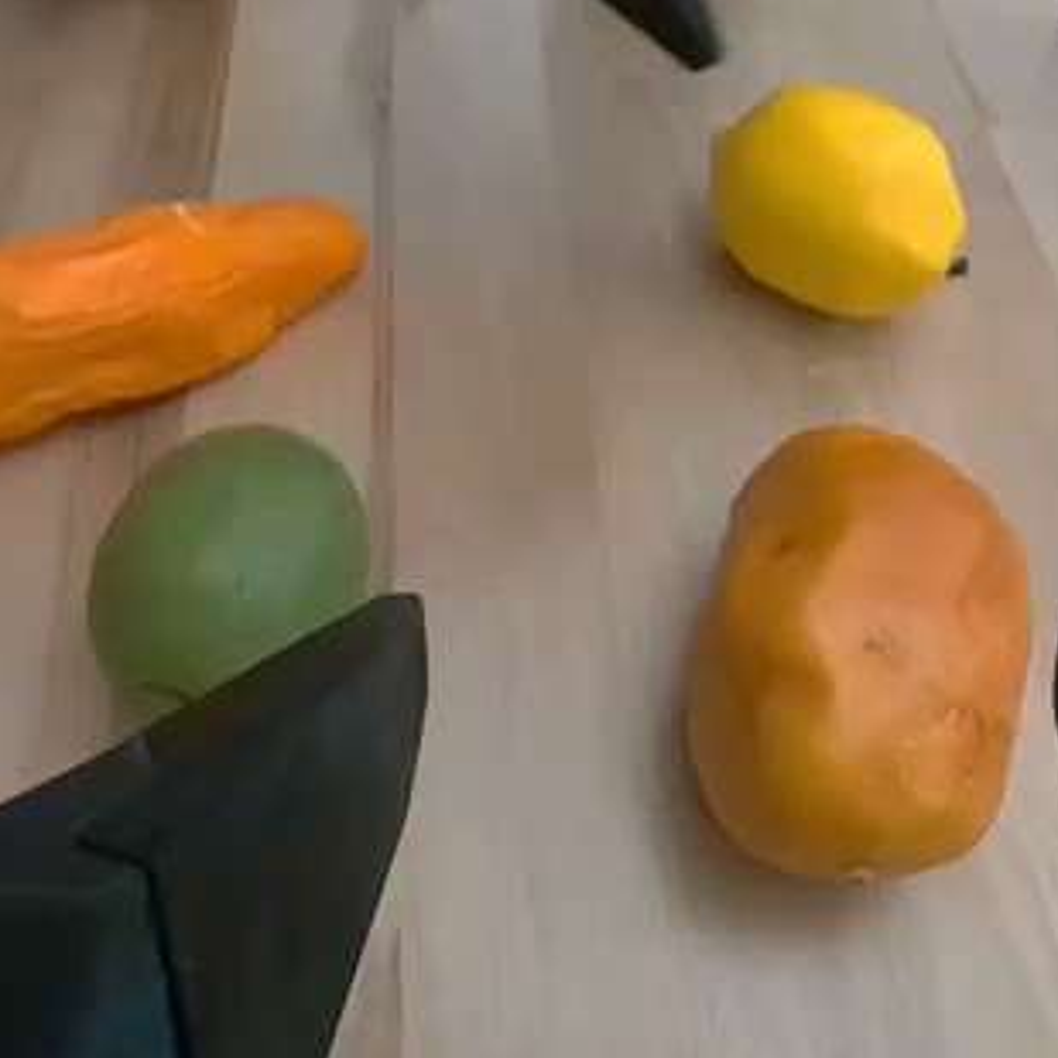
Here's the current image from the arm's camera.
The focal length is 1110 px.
**will need to grip the orange fruit, how wide is it**
5.8 cm

**How long is the orange fruit from one end to the other?**
8.3 cm

